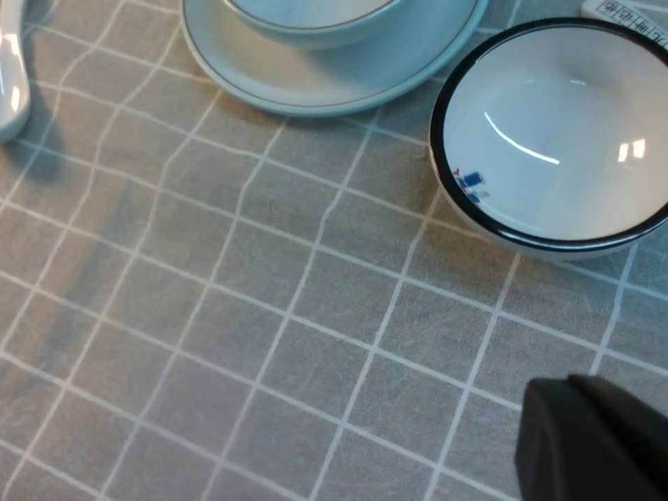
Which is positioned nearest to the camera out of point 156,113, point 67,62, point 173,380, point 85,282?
point 173,380

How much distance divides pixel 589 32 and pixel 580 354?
0.147 meters

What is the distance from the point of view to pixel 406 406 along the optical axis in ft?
0.984

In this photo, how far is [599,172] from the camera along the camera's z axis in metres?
0.290

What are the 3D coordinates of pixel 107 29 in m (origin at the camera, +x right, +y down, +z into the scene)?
(-0.146, -0.142, 0.412)

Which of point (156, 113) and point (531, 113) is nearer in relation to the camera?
point (531, 113)

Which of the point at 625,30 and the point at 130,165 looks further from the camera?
the point at 130,165

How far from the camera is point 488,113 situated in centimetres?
30.3

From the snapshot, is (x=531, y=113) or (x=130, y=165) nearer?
(x=531, y=113)

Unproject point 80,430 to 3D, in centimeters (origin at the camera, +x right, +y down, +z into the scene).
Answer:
(-13.1, 9.3, 32.7)

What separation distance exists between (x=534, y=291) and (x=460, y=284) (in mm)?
35

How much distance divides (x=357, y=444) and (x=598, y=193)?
16.0 cm

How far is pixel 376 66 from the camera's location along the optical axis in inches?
13.72

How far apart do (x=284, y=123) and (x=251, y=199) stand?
0.160 feet

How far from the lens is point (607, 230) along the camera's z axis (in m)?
0.261

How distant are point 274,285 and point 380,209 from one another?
6.9cm

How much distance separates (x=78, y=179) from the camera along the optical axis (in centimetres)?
37.9

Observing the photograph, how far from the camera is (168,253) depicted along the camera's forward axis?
1.152 feet

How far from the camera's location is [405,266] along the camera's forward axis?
32.2 cm

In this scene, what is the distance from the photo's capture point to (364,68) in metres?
0.350

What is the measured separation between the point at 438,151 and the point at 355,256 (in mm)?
75

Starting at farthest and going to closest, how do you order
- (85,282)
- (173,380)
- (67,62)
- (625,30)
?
1. (67,62)
2. (85,282)
3. (173,380)
4. (625,30)

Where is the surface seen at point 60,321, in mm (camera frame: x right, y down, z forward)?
(-151, 40, 350)
